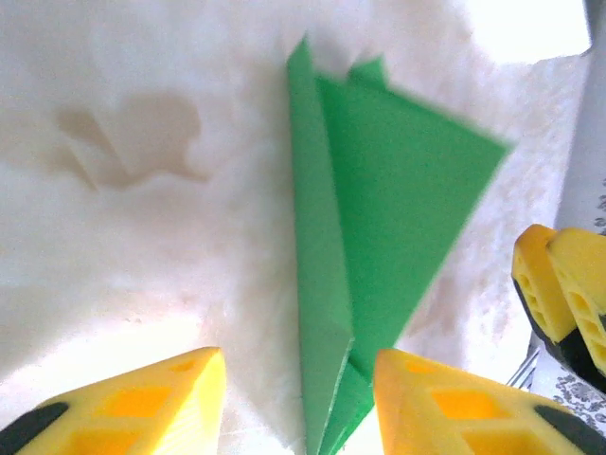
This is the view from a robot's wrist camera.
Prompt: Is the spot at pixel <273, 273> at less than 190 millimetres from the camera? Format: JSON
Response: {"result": true}

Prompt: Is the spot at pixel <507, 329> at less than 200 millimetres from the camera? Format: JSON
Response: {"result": false}

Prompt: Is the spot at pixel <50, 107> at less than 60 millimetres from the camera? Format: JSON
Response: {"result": false}

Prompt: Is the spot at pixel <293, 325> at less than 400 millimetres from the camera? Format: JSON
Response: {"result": true}

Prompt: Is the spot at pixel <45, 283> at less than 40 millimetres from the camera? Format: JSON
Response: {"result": false}

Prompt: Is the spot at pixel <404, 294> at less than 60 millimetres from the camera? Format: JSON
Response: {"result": false}

